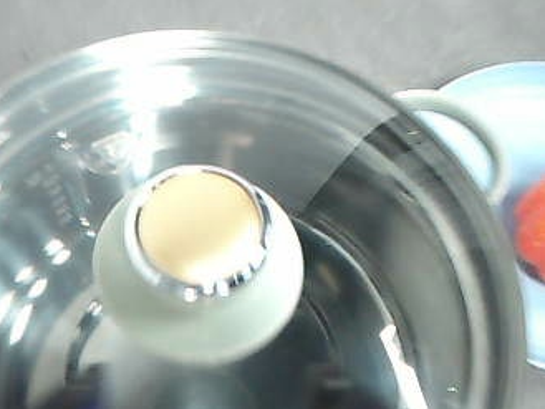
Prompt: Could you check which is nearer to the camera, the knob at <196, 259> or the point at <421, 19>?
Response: That would be the knob at <196, 259>.

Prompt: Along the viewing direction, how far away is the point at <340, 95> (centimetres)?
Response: Estimated at 32.3 cm.

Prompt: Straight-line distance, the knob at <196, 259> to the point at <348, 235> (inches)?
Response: I get 4.6 in.

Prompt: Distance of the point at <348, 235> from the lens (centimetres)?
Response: Roughly 32.7 cm from the viewpoint.

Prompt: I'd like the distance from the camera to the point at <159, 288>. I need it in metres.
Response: 0.225 m.

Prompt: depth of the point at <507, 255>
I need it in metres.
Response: The depth is 0.290 m.

